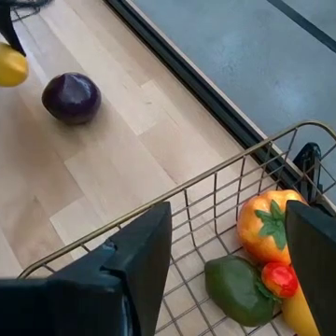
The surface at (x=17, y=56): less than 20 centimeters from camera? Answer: No.
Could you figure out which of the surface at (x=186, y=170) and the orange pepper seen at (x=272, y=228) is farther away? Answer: The surface at (x=186, y=170).
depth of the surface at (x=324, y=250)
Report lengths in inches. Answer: 2.9 inches.
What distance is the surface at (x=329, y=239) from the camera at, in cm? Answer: 7.2 centimeters.
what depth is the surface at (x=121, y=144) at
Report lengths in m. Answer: 0.403 meters.
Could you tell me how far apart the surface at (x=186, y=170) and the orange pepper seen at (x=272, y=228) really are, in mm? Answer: 136 millimeters.
